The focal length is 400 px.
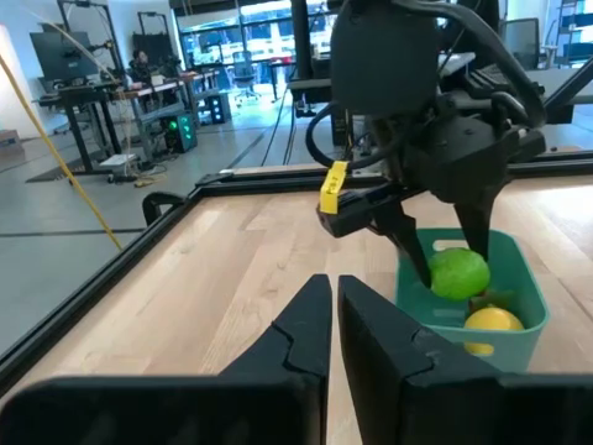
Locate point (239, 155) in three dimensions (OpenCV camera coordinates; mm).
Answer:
(-548, -643, 3838)

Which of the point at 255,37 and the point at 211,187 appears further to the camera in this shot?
the point at 255,37

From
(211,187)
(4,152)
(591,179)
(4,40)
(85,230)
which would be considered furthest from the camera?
(4,152)

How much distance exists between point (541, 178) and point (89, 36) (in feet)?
13.842

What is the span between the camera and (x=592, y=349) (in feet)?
0.977

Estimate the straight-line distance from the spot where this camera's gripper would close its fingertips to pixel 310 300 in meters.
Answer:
0.024

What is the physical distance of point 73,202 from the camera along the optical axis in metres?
3.421

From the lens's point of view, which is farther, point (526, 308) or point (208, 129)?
point (208, 129)

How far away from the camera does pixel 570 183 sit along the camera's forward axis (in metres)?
0.592

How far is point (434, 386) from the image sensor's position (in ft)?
0.165

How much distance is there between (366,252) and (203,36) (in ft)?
15.643

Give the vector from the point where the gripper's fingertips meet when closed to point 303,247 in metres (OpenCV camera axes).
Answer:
(-0.002, 0.012, 0.400)

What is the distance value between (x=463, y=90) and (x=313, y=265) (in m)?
0.808

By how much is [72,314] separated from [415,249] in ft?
1.158

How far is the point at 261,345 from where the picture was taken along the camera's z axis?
0.067 metres

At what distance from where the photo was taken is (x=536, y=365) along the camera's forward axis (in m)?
0.291

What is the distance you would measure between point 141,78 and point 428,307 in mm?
4276

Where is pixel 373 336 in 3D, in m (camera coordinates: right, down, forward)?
(0.014, 0.021, 0.072)

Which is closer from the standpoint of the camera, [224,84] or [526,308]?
[526,308]

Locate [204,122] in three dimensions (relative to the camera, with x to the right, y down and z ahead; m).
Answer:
(-1.189, -1.285, 5.187)

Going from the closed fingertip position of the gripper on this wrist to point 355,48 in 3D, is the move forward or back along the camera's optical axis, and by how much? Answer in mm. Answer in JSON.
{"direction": "forward", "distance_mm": 107}

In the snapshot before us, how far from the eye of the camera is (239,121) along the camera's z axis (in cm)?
498.3

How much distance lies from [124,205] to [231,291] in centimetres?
303.6

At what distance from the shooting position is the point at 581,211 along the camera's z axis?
1.652 ft

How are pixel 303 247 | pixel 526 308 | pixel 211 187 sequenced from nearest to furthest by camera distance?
pixel 526 308 < pixel 303 247 < pixel 211 187

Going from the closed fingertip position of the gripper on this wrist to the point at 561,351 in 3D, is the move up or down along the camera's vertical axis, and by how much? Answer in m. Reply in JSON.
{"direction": "down", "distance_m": 0.078}

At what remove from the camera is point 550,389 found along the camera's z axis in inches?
1.38
